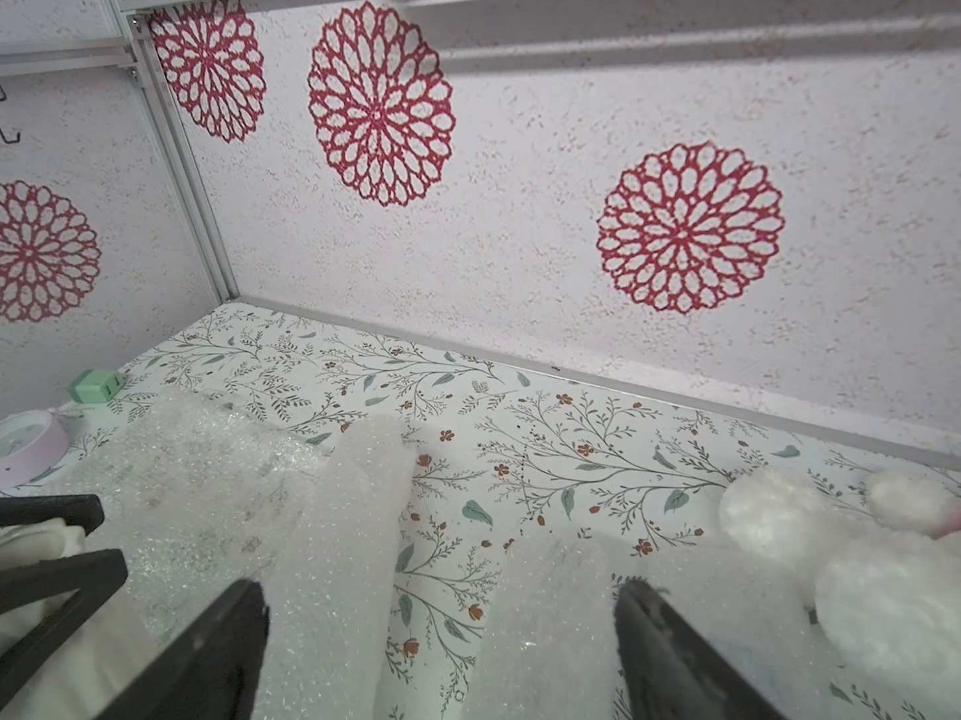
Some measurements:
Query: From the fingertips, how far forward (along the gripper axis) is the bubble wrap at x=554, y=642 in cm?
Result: 10.0 centimeters
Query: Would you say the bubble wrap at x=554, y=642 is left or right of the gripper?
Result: Right
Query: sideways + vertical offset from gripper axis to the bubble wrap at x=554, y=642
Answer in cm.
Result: 6.5 centimeters right and 16.8 centimeters down
